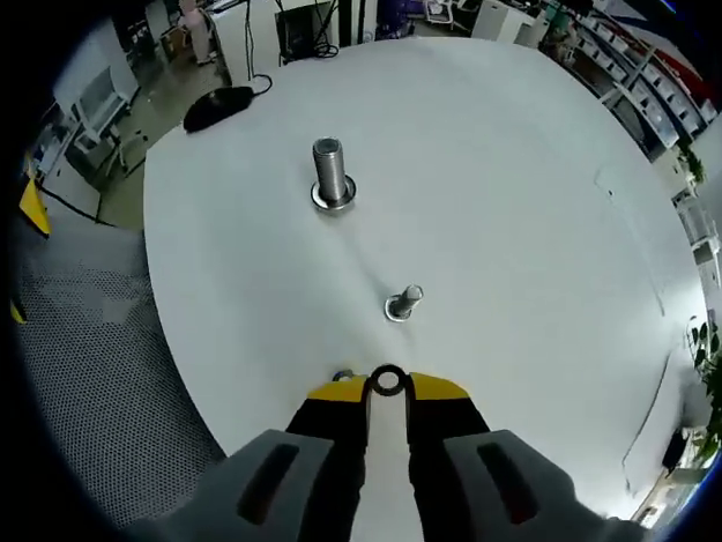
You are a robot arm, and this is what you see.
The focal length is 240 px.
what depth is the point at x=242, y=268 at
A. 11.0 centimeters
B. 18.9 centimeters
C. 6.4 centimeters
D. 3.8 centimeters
B
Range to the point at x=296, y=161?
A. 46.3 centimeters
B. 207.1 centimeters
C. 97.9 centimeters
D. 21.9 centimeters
D
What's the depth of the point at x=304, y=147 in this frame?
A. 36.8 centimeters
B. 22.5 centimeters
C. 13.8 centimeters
B
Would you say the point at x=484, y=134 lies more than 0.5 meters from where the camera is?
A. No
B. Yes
A
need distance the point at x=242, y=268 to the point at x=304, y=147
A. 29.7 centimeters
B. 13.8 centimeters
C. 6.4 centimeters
B
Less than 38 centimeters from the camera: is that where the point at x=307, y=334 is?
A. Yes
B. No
A
